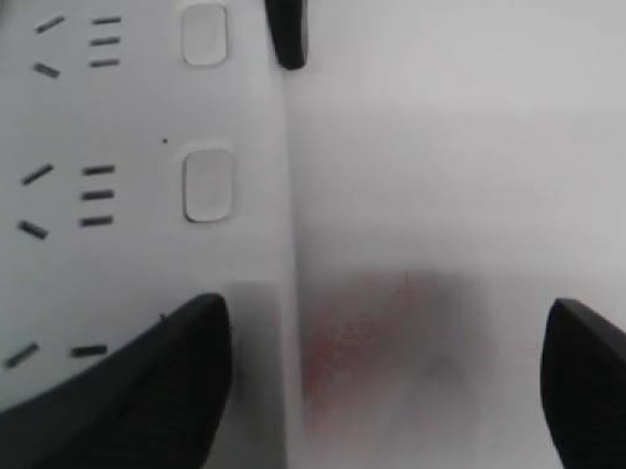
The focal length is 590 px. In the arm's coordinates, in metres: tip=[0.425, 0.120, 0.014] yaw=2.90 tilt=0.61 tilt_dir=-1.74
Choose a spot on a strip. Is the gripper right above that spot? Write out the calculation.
Strip: at (128, 122)
Where the gripper would land: (387, 369)
Error right in the image ≈ -0.065 m
Error up in the image ≈ 0.057 m
Image right, in the arm's axes = (cos(yaw), sin(yaw)) = (cos(2.90), sin(2.90)) = (-0.971, 0.239)
Image up, in the arm's axes = (-sin(yaw), cos(yaw)) = (-0.239, -0.971)
Move = error right * image right + error up * image up = -0.065 * (-0.971, 0.239) + 0.057 * (-0.239, -0.971) = (0.049, -0.071) m
Goal = tip + move = (0.425, 0.120) + (0.049, -0.071) = (0.474, 0.049) m
Distance to move = sqrt(0.049^2 + (-0.071)^2) = 0.086 m
Lined up (within 0.02 m)? 0.086 >= 0.02, so no
